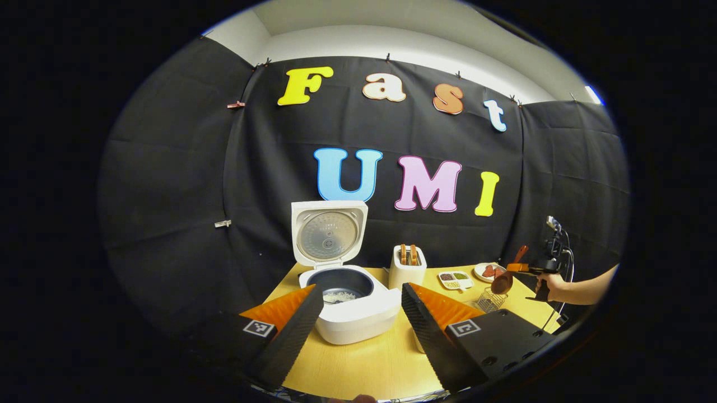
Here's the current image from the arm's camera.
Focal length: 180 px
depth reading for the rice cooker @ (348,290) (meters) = 0.576
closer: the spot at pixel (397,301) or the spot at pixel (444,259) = spot at pixel (397,301)
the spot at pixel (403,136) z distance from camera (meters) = 0.822
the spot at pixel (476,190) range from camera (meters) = 0.826
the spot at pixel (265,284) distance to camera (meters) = 0.870
